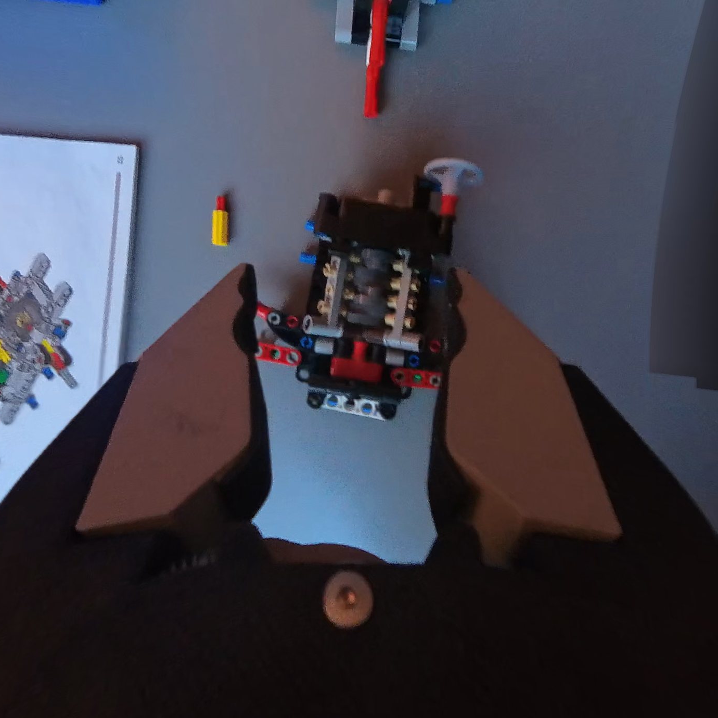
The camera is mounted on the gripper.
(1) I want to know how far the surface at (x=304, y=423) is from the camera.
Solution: About 21.5 cm
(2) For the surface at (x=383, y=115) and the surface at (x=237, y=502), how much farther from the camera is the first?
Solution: About 12.4 cm
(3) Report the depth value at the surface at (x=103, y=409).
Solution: About 8.1 cm
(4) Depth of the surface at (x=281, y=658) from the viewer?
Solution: About 4.9 cm
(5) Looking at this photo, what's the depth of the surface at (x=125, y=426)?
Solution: About 7.8 cm
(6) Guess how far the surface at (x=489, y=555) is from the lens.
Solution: About 7.4 cm
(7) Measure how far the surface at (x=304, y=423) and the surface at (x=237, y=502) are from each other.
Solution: About 14.1 cm
